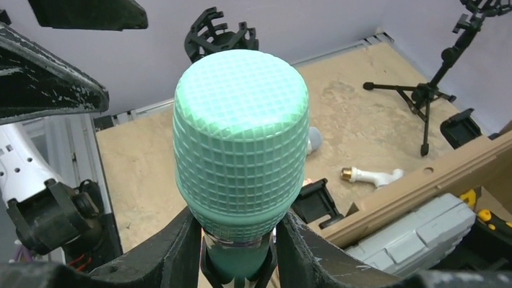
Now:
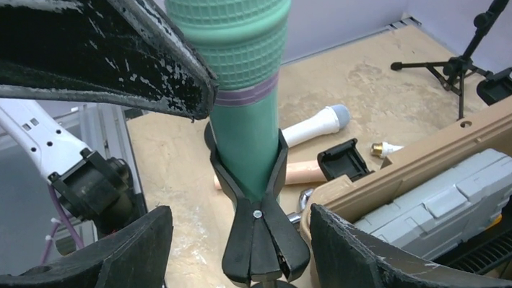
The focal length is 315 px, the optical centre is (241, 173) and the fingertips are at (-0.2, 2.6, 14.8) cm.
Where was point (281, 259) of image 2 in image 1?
out of view
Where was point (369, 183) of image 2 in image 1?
[337, 232]
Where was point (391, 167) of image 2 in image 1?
[358, 214]
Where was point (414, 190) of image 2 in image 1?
[379, 233]
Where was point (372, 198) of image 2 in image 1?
[339, 243]
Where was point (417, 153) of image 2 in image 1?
[383, 201]
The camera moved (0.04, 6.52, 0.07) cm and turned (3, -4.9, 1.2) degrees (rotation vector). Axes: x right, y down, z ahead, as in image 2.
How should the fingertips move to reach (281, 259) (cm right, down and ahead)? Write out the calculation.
Match in image 1: out of view, so can't triangulate
Depth by eye: about 14.9 cm
Right of the camera = (x - centre x) * depth / focal length = (281 - 241) * 14.9 / 315 = 1.9 cm
Down from the camera = (y - centre y) * depth / focal length = (259 - 173) * 14.9 / 315 = 4.1 cm
Offset = (right, down, depth) - fingertips = (1.9, 4.1, 14.9) - (-0.2, 2.6, 14.8) = (2.1, 1.5, 0.1) cm
Would the fingertips close on that exact spot? maybe
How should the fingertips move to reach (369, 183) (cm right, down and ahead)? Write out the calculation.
Match in image 1: (337, 232)
Lens distortion: small
Without the rotation = (337, 232) rotated by (-3, 4.9, -1.2) degrees = (370, 249)
Disparity in y = 249 - 183 = 66 px
Pixels from centre = 249 - 173 = 76 px
Depth = (focal length * move down - pixels from centre * move ahead) / disparity = (315 * 6.52 - 76 * 0.07) / 66 = (2053.8 - 5.32) / 66 = 2048.48 / 66 = 31.0 cm
Right of the camera = (x - centre x) * depth / focal length = (369 - 241) * 31.0 / 315 = 12.6 cm
Down from the camera = (y - centre y) * depth / focal length = (183 - 173) * 31.0 / 315 = 1.0 cm
Offset = (right, down, depth) - fingertips = (12.6, 1.0, 31.0) - (-0.2, 2.6, 14.8) = (12.8, -1.6, 16.2) cm
Would the fingertips close on that exact spot? no
